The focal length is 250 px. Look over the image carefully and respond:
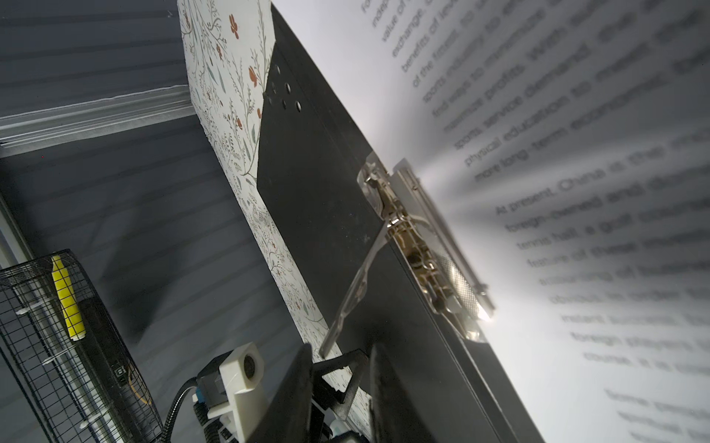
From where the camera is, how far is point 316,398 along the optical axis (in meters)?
0.28

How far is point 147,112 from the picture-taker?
54.9 cm

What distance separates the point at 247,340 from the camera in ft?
1.96

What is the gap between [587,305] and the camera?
0.264 ft

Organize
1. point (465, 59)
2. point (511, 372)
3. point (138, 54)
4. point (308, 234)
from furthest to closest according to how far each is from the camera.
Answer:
point (138, 54) > point (308, 234) > point (511, 372) > point (465, 59)

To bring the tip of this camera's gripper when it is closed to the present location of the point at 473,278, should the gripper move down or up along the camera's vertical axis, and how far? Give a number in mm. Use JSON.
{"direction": "up", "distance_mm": 25}

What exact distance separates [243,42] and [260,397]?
0.31 meters

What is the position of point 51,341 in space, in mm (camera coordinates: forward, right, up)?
(430, -505, -205)

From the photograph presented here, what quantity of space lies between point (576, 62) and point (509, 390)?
0.13m

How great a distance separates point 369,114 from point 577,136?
0.08 m

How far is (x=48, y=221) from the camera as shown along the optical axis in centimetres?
46.9

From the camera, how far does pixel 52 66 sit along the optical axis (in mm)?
390

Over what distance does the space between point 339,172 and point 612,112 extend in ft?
0.42

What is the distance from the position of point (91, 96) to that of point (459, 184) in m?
0.68

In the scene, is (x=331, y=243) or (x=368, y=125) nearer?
(x=368, y=125)

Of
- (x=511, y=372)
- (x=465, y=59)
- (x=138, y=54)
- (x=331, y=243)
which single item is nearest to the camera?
(x=465, y=59)

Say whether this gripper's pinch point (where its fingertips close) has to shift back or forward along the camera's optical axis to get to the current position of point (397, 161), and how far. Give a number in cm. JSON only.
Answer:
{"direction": "forward", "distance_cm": 2.5}

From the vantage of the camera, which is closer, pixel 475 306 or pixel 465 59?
pixel 465 59

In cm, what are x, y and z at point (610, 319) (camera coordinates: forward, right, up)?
(7.7, 8.3, -3.0)

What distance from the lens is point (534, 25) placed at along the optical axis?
0.215 feet

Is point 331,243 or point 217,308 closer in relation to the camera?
point 331,243

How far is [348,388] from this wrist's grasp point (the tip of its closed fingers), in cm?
22.0

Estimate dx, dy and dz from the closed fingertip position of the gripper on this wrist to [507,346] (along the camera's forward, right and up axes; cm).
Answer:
(1.6, 7.4, -0.4)

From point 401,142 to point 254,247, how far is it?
580 millimetres

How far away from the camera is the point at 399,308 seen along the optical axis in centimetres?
17.2

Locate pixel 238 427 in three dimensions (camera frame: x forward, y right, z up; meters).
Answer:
(0.212, -0.088, -0.169)

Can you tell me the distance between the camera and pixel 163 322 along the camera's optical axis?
0.53m
